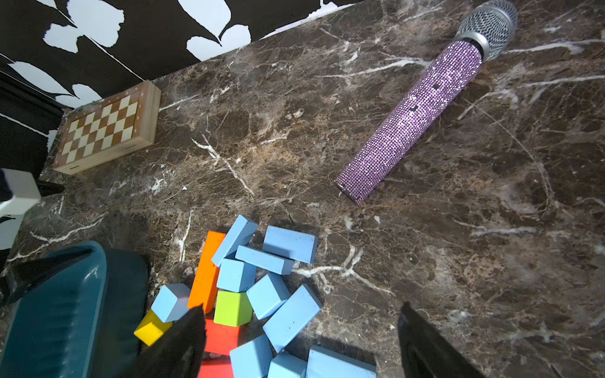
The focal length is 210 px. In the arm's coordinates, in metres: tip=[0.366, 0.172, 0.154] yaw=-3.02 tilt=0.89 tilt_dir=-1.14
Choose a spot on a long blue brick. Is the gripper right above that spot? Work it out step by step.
Long blue brick: at (276, 264)
Spot straight below the gripper: (348, 296)
Error right in the image: about -0.069 m
Error up in the image: about 0.030 m
Image right, in the arm's axes = (cos(yaw), sin(yaw)) = (cos(-3.02), sin(-3.02)) = (-0.993, -0.121)
Image up, in the arm's axes = (-sin(yaw), cos(yaw)) = (0.121, -0.993)
Move = error right * image right + error up * image up = -0.069 * (-0.993, -0.121) + 0.030 * (0.121, -0.993) = (0.072, -0.021) m
Goal = tip + move = (0.366, 0.172) + (0.072, -0.021) = (0.438, 0.151) m
Length of the move = sqrt(0.072^2 + (-0.021)^2) = 0.075 m
Lined up (within 0.02 m)? 0.075 >= 0.02, so no
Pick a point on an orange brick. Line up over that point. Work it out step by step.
Orange brick: at (204, 289)
Spot straight below the gripper: (348, 296)
Error right in the image: about -0.171 m
Error up in the image: about 0.005 m
Image right, in the arm's axes = (cos(yaw), sin(yaw)) = (cos(-3.02), sin(-3.02)) = (-0.993, -0.121)
Image up, in the arm's axes = (-sin(yaw), cos(yaw)) = (0.121, -0.993)
Move = error right * image right + error up * image up = -0.171 * (-0.993, -0.121) + 0.005 * (0.121, -0.993) = (0.170, 0.016) m
Goal = tip + move = (0.366, 0.172) + (0.170, 0.016) = (0.536, 0.188) m
Length of the move = sqrt(0.170^2 + 0.016^2) = 0.171 m
Lined up before moving (within 0.02 m)? 0.171 >= 0.02, so no
